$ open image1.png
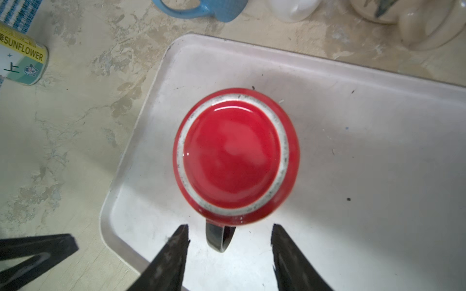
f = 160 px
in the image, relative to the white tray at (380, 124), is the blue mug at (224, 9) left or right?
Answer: Left.
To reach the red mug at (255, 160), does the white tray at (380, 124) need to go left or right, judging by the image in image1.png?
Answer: Left.
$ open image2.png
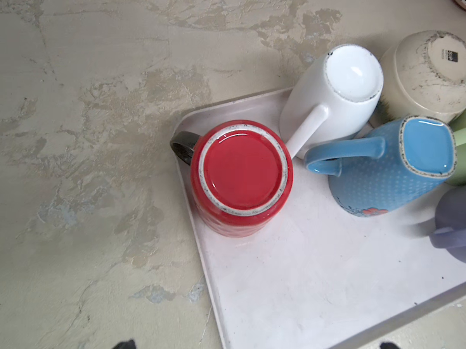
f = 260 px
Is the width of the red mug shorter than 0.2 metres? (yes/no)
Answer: Yes.
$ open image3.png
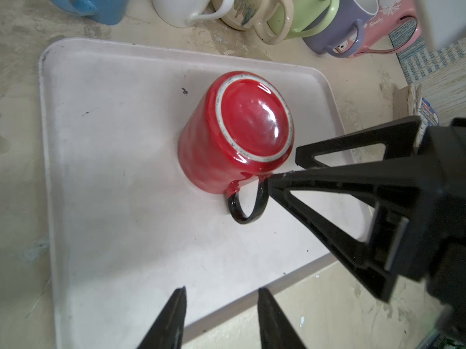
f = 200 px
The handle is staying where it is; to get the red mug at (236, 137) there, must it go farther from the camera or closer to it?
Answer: Farther.
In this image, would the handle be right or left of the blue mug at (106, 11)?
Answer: Right.
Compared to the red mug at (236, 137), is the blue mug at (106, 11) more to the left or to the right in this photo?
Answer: Left.
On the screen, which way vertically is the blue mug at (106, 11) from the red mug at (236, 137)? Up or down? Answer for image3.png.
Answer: Up.
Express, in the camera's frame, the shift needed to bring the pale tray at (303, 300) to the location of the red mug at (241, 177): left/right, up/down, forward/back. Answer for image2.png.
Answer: Left: 0.057 metres; up: 0.115 metres; back: 0.074 metres.
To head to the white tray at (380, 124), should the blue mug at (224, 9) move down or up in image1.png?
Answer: Down.
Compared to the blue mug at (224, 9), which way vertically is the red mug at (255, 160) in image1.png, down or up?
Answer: Down.
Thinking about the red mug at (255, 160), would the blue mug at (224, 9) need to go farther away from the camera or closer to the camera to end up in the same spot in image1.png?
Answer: Closer.
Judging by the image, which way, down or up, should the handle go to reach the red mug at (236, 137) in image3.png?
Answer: Down.
